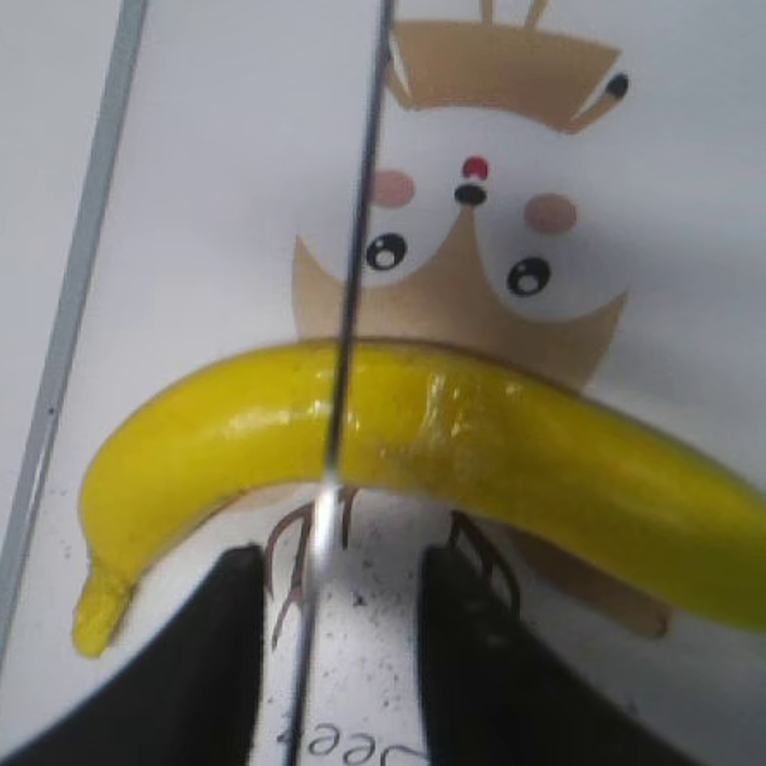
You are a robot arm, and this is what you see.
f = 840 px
How far to the side of the end effector does the banana at (x=458, y=450) lie, in inches? Use a full sentence. I need to move sideways to line up with the banana at (x=458, y=450), and the move is 1.1 in right.
what's the in-plane offset to the edge-on blade at (x=365, y=207) from the tool tip's line
(Unit: inches) Use a full sentence. Pointing the fingers straight at the edge-on blade at (x=365, y=207) calls for a shift of 0.3 in right and 1.5 in up.
Depth to the banana at (x=458, y=450), please. (Unit: inches) Use a full sentence. From the lens, the banana at (x=458, y=450) is about 7.5 in away.
What's the along-axis gap between the gripper tips and the edge-on blade at (x=365, y=207), in inches? Use a full sentence. Depth-wise, along the approach, the edge-on blade at (x=365, y=207) lies in front of the fingers by 5.1 in.
